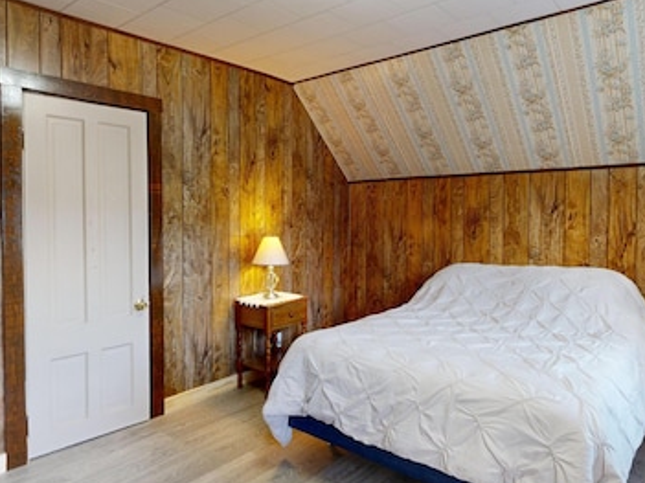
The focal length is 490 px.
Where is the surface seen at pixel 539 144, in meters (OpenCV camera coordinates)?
(1.55, -0.71, 3.56)

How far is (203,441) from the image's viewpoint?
9.68 ft

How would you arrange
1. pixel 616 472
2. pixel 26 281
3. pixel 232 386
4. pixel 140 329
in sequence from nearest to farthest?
pixel 616 472 → pixel 26 281 → pixel 140 329 → pixel 232 386

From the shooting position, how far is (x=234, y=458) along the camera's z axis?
2.76m

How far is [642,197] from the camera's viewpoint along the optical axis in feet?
11.2

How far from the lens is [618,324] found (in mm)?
2966

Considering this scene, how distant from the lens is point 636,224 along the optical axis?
3.43 metres

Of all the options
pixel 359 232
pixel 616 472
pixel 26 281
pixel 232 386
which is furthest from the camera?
pixel 359 232

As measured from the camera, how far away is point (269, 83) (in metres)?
3.97

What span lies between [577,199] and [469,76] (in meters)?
1.24

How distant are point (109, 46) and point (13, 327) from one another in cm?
173

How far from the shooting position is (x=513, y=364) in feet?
7.58

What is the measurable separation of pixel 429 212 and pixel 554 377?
7.86ft

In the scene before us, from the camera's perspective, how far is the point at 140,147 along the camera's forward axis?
3.09 meters

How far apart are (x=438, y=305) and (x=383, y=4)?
6.90 feet

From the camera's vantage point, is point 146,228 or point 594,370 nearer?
point 594,370

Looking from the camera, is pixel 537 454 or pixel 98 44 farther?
pixel 98 44

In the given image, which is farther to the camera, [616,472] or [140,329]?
[140,329]

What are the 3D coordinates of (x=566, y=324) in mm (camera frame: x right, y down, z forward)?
(1493, 500, 3090)

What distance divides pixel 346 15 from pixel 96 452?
2867 mm

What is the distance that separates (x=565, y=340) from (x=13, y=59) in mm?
3388

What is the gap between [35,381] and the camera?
269 centimetres

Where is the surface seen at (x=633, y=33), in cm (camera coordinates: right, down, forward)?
(168, -113, 267)
